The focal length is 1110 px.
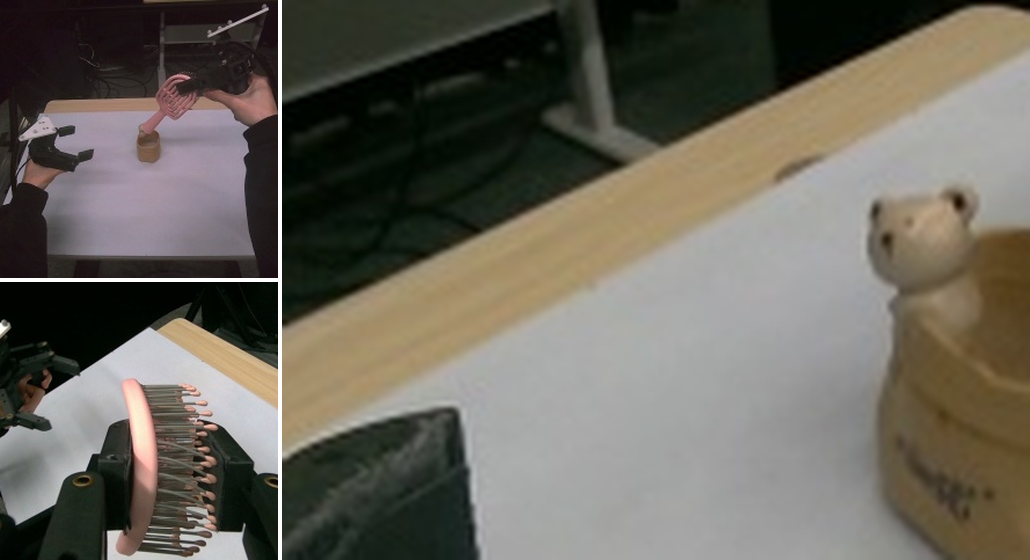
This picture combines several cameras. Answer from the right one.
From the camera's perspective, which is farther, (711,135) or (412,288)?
(711,135)

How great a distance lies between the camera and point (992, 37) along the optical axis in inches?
26.47

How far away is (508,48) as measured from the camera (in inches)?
91.99

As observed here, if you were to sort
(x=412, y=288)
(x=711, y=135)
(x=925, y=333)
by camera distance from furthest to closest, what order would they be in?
(x=711, y=135), (x=412, y=288), (x=925, y=333)

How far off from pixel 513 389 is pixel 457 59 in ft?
6.478

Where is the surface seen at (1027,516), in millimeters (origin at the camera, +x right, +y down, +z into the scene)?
(95, 61, 270)

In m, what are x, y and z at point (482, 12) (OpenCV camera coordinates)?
(-0.264, -0.428, 1.943)

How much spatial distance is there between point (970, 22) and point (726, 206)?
264mm

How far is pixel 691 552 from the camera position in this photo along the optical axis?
1.070 ft

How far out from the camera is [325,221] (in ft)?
6.415

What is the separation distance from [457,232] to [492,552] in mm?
1578

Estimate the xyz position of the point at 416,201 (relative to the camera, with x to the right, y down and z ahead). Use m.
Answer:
(-0.378, -0.125, 1.981)

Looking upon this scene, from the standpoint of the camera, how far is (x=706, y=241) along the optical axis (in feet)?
1.540

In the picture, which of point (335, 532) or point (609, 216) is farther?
point (609, 216)

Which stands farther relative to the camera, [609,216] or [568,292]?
[609,216]

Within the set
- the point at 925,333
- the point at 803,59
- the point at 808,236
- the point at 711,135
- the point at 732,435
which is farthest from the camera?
the point at 803,59

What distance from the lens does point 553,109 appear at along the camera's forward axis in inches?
86.94

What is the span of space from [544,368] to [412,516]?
13.08 inches

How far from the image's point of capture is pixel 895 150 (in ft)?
1.702

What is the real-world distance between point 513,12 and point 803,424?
170.3 centimetres

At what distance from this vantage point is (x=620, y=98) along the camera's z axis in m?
2.247

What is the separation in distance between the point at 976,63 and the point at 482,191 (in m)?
1.425

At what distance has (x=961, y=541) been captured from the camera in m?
0.292
